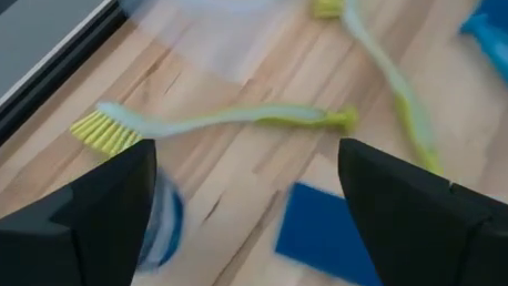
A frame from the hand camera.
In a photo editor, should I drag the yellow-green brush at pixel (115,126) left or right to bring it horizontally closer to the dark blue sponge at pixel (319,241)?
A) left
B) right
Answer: B
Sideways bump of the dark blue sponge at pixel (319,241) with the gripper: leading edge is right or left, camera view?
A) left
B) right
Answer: B
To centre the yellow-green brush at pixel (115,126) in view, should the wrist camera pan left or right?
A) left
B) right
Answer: A
